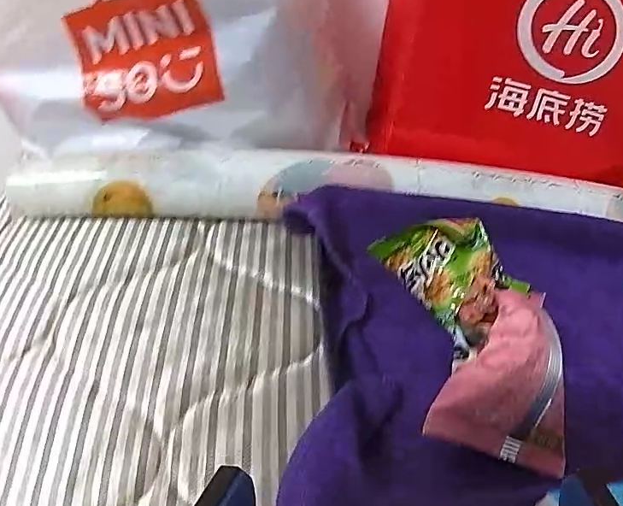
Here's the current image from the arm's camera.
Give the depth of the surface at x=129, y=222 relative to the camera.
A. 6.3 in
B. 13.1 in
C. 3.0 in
B
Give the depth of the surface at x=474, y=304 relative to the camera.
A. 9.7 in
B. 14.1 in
A
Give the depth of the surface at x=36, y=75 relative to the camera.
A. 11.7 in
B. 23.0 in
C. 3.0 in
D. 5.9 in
A
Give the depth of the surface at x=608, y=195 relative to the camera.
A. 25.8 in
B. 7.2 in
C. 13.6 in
C
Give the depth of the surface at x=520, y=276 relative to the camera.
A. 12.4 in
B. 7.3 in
A
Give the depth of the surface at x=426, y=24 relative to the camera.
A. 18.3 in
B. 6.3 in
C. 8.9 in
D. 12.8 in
D
